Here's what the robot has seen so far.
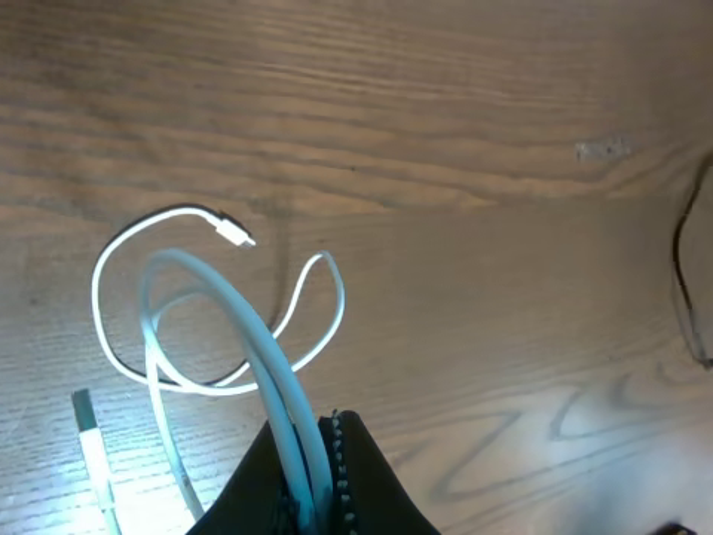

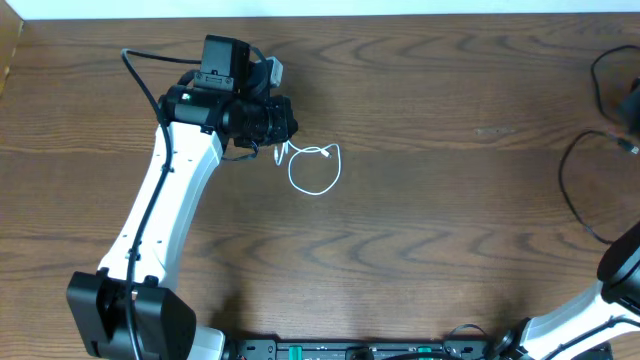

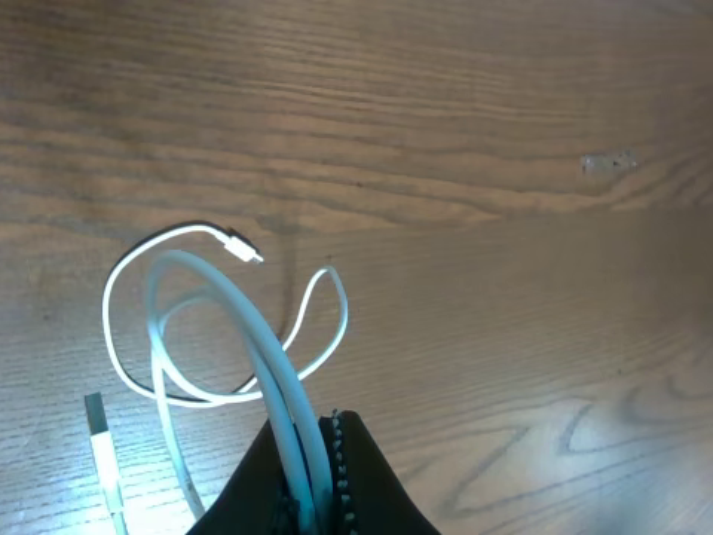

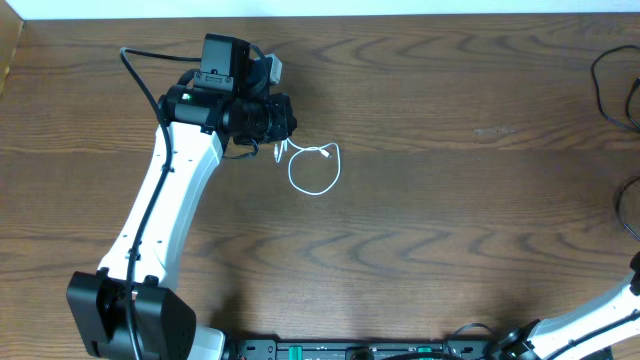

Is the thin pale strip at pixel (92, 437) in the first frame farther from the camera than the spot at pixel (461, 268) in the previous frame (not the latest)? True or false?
False.
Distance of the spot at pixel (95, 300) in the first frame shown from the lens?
Around 24.4 centimeters.
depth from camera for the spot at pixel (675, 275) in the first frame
Around 54.7 centimeters.
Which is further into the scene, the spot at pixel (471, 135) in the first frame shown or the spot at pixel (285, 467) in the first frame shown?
The spot at pixel (471, 135) in the first frame shown.
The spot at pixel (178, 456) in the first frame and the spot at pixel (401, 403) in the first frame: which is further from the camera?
The spot at pixel (401, 403) in the first frame.
